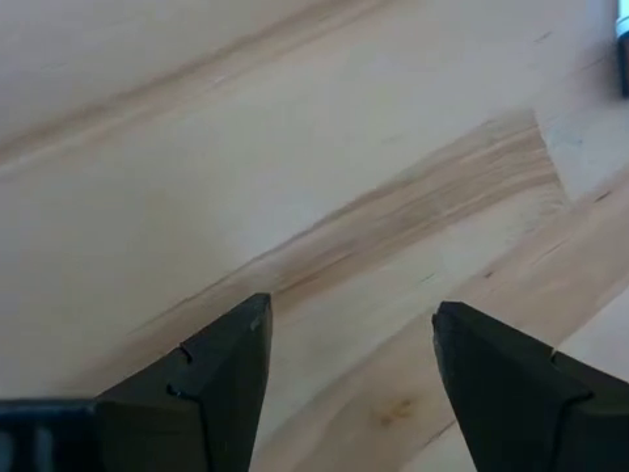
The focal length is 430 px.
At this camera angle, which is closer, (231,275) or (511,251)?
(231,275)

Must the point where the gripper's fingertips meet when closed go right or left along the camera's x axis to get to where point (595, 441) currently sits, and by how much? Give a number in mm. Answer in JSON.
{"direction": "right", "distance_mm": 26}

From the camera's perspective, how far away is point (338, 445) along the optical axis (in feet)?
0.437

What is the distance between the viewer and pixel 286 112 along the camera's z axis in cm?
12.5

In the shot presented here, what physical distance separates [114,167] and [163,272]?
30 mm

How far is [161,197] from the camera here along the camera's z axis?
115mm

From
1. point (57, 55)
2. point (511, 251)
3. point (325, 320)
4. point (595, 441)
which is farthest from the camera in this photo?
point (511, 251)

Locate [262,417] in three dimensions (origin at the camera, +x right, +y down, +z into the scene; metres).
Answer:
(-0.015, 0.054, 0.125)

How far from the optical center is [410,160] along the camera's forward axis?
0.455 feet

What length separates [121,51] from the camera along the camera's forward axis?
111 millimetres

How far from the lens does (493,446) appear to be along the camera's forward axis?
0.078 m

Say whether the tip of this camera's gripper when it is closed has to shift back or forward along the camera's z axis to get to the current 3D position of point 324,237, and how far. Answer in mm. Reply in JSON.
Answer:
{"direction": "forward", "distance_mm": 21}

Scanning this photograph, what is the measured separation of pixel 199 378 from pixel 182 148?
0.238 ft

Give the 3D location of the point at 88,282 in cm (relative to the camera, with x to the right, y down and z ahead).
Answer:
(-5.9, 1.2, 11.0)

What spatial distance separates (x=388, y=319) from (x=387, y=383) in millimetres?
21

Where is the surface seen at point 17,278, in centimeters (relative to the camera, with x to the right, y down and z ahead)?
(-7.4, 1.1, 10.5)

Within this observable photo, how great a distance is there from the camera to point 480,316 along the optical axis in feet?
0.301

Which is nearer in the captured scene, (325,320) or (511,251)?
(325,320)

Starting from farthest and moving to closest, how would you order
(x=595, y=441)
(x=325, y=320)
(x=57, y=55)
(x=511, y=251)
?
(x=511, y=251) → (x=325, y=320) → (x=57, y=55) → (x=595, y=441)

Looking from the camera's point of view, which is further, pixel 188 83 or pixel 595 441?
pixel 188 83

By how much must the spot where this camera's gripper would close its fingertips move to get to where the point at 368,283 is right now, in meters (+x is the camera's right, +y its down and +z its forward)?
(0.007, -0.005, 0.026)

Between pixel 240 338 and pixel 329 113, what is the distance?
0.079 meters

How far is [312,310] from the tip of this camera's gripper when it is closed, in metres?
0.023

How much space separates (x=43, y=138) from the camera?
0.347 ft

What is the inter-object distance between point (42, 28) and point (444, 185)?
0.403 feet

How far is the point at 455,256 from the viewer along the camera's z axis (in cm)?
14.5

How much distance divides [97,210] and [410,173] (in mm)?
93
